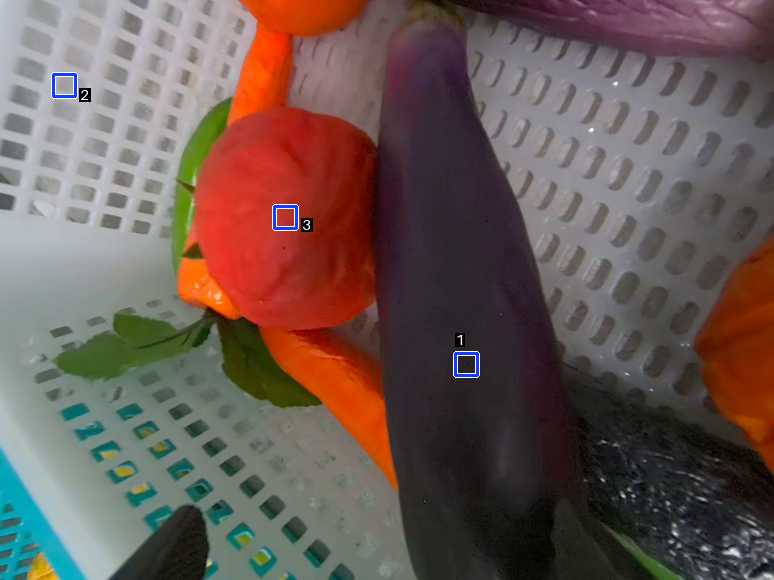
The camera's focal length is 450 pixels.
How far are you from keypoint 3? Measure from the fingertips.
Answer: roughly 3 in
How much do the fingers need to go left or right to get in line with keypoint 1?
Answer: right: 1 in
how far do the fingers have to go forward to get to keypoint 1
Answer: roughly 1 in
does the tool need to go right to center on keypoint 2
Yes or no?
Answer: no
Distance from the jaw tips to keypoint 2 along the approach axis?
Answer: roughly 5 in
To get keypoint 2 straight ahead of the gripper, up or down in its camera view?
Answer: up
